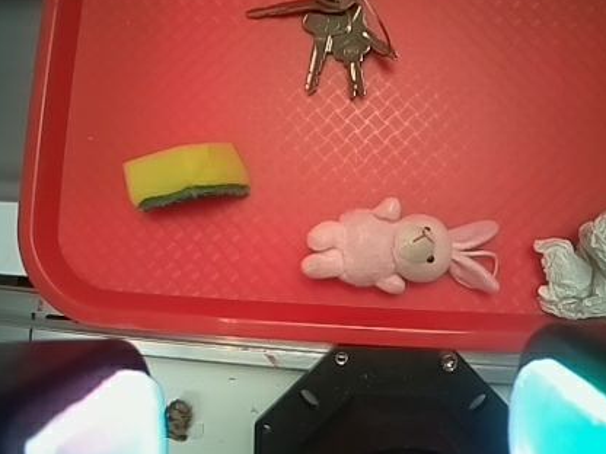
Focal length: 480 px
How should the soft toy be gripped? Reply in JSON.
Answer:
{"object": "plush bunny", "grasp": "around the body", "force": "gentle", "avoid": "pulling the ears or loop"}
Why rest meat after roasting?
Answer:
Resting helps the meat keep its juices when it is cut.
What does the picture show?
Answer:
A gripper's view of a red tray holding a sponge, a bunch of keys, a pink plush bunny and some crumpled white paper.
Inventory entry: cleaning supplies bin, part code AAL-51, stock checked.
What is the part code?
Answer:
AAL-51
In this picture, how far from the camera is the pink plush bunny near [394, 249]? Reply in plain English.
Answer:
In camera coordinates, the pink plush bunny near [394, 249] has a depth of 26.2cm.
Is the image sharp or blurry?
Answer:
Fairly sharp, slightly grainy
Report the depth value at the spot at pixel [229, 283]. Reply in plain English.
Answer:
The spot at pixel [229, 283] appears at a camera distance of 28.7cm.
